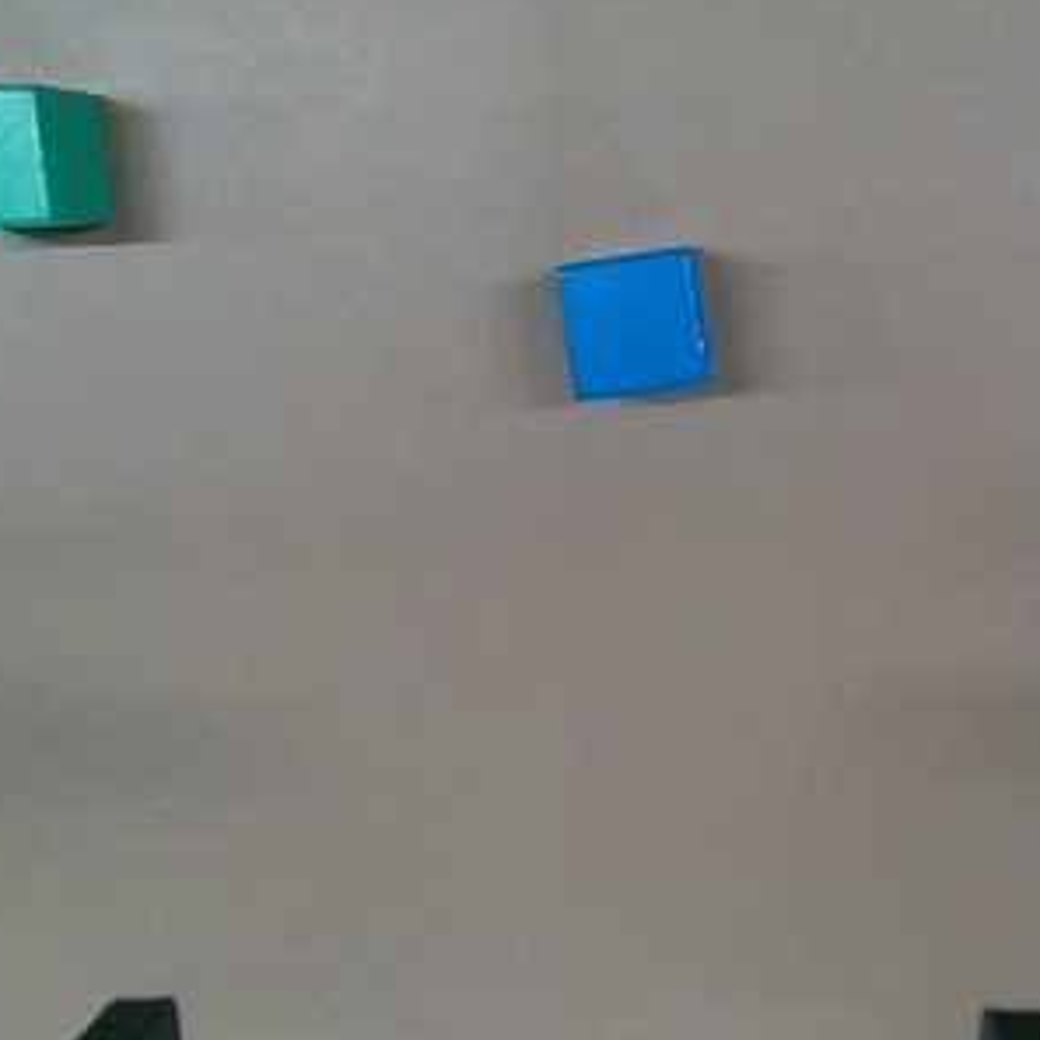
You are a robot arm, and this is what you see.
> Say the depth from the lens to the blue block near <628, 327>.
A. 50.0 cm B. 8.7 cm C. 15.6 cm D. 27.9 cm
A.
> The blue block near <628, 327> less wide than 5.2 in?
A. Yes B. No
A.
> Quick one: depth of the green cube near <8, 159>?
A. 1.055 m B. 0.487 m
B.
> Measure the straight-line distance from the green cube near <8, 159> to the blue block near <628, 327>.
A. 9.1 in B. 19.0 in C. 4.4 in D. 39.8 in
A.
